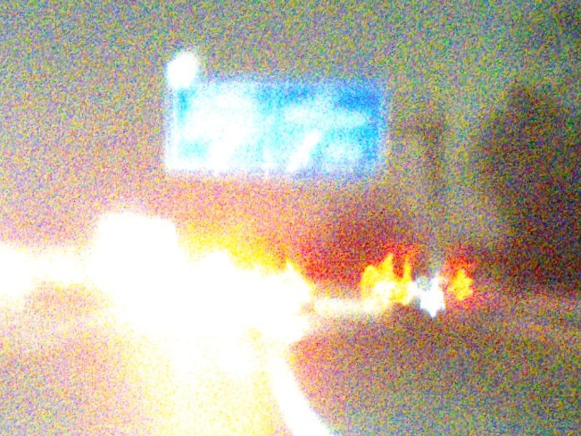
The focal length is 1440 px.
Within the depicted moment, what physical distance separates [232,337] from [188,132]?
25.1 metres

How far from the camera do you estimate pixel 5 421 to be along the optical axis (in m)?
14.2

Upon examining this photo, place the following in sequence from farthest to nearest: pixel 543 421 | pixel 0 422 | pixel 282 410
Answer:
pixel 282 410
pixel 543 421
pixel 0 422

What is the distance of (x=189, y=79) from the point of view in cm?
5533

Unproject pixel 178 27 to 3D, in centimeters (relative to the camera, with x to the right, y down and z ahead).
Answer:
(-427, -693, 5509)

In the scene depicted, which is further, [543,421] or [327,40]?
[327,40]

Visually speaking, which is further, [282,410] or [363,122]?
[363,122]

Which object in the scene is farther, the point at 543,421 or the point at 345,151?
the point at 345,151

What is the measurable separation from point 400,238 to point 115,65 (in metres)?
12.5

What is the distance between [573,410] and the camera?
1774 centimetres

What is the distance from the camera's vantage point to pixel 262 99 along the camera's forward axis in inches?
2181

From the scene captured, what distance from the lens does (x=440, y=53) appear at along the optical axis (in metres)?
55.2

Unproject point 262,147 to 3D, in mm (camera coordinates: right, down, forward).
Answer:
(-1063, -2548, 55403)

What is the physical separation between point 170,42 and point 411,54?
29.9 feet

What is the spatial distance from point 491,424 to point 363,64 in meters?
40.9

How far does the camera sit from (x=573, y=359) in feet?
73.7

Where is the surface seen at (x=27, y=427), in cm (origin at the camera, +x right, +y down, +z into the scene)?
(-255, 194, 1375)

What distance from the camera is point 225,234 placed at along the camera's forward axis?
55.3m

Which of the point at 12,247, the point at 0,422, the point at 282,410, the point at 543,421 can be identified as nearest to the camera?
the point at 0,422

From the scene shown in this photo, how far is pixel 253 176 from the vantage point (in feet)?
182

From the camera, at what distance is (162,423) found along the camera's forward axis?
14.4 m

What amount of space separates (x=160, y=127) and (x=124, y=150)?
1.63 metres

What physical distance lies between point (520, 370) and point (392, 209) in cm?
3133
